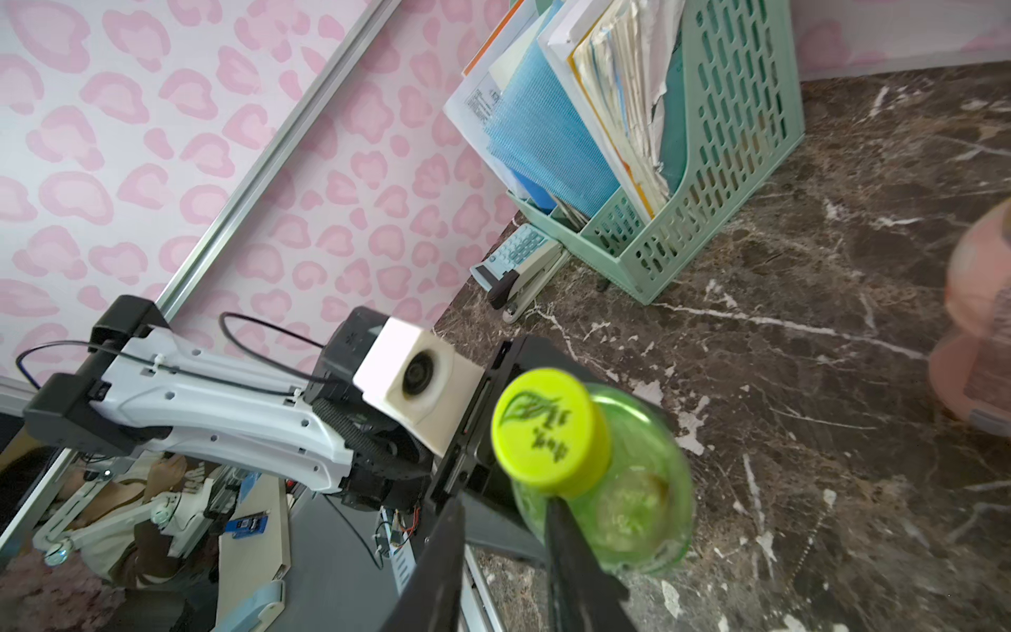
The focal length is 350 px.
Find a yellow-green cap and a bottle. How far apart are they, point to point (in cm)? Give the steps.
Yellow-green cap: at (549, 428), depth ≈ 9.3 cm
Bottle: at (584, 446), depth ≈ 8.8 cm
Gap across the image ≈ 0.9 cm
Depth gap = 9.3 − 8.8 = 0.5 cm
Total distance = √(gap across the image² + depth gap²) = √(0.9² + 0.5²) = 1.0 cm
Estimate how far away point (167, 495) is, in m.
1.113
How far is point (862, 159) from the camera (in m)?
0.365
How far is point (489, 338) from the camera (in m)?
0.629
